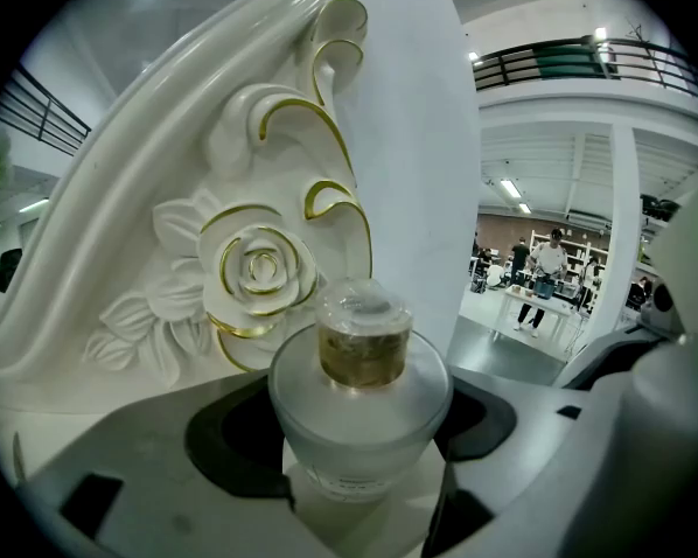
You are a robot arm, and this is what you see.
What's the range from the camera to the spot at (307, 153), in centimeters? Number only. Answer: 9.4
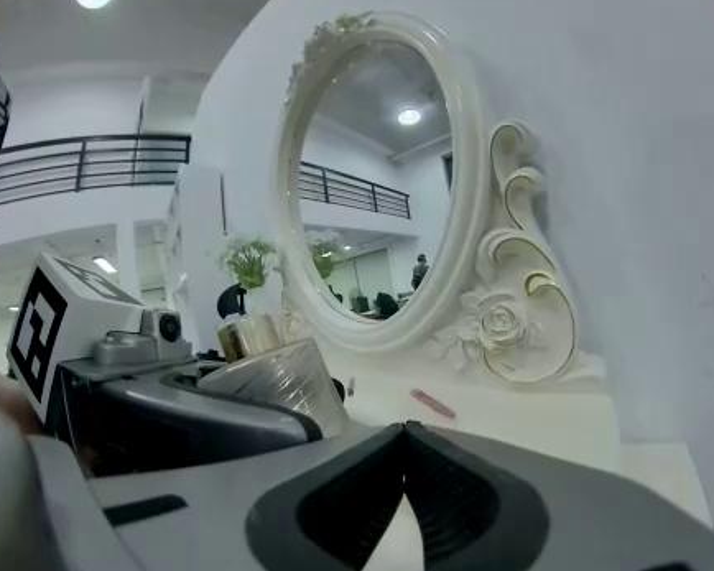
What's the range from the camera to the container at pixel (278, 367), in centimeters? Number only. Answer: 11.3
